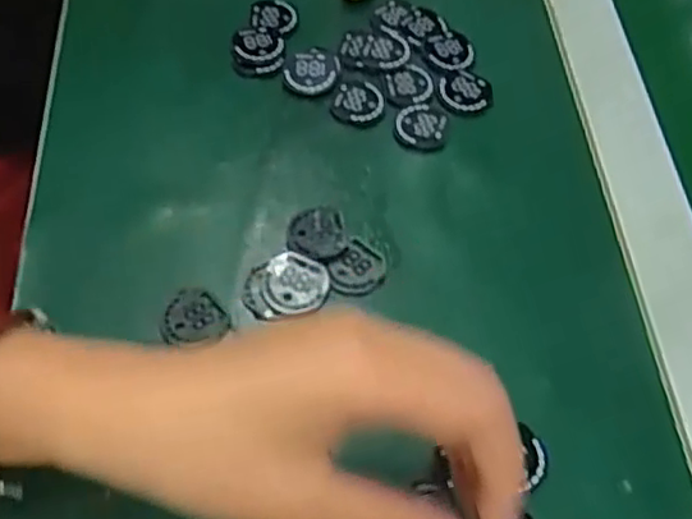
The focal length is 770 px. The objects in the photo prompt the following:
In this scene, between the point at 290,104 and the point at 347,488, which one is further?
the point at 290,104

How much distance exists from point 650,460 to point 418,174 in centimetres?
17.4

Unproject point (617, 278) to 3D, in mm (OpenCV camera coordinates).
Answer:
(133, 9, 387)

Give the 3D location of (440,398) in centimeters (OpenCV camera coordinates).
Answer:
(2.6, 3.8, 21.7)

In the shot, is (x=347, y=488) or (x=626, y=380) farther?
(x=626, y=380)

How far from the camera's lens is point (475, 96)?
17.26 inches

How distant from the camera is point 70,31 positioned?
1.502 feet

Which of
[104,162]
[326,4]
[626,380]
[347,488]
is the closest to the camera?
[347,488]

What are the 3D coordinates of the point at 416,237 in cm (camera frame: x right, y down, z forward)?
(3.5, -1.1, 39.2)

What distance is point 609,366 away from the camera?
1.200 feet

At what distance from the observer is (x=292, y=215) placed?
39.1cm

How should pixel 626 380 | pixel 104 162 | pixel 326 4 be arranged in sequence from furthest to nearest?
pixel 326 4 → pixel 104 162 → pixel 626 380

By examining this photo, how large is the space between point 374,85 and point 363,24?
0.047 meters

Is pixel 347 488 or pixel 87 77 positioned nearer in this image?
pixel 347 488

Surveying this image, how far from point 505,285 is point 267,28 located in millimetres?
205

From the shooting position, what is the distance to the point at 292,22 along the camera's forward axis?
0.460 m

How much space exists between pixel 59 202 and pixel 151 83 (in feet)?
0.304

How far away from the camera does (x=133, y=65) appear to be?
0.441 metres

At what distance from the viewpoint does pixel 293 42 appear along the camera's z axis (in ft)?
1.475

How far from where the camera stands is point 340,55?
44.8cm

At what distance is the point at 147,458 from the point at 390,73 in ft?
0.938

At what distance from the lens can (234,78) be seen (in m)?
0.437
